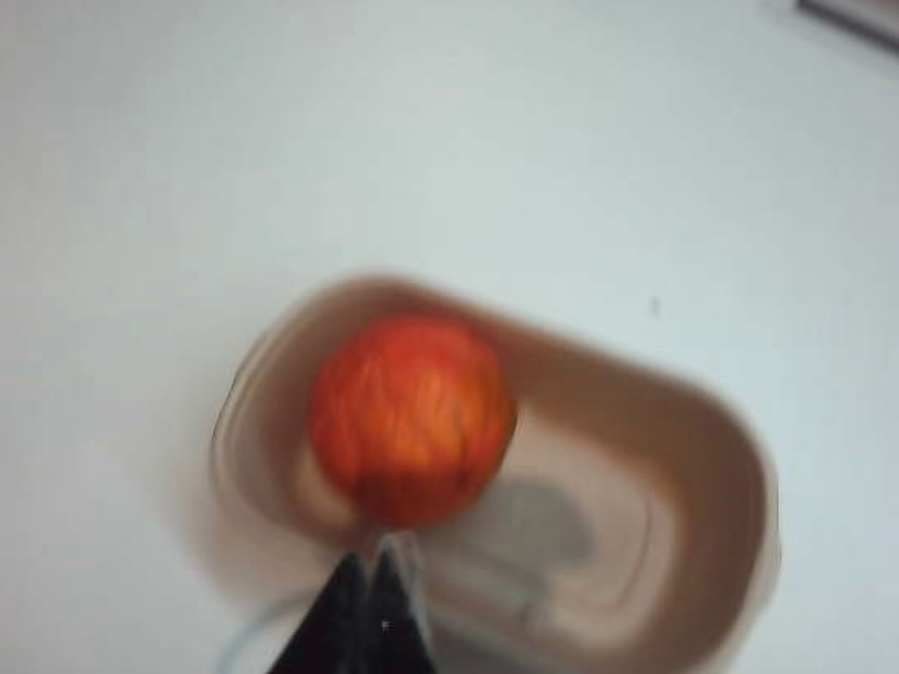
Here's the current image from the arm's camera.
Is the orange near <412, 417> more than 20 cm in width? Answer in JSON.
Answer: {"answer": false}
